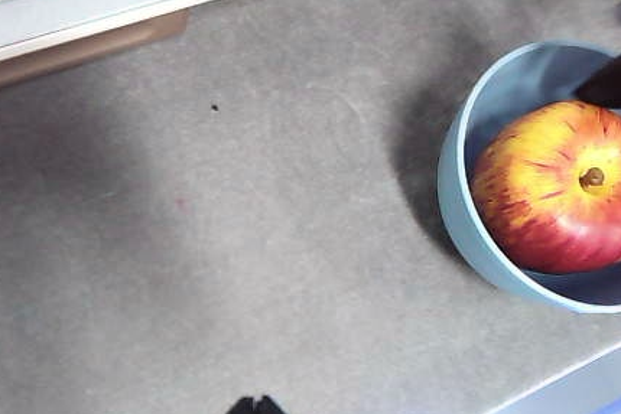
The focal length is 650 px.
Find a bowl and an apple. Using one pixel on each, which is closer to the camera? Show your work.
Bowl: at (540, 74), depth ≈ 30.5 cm
Apple: at (569, 179), depth ≈ 26.7 cm
Depths: 26.7 < 30.5
Closer: apple
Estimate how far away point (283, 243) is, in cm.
30.5
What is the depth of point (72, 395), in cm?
27.3
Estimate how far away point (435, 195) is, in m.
0.33
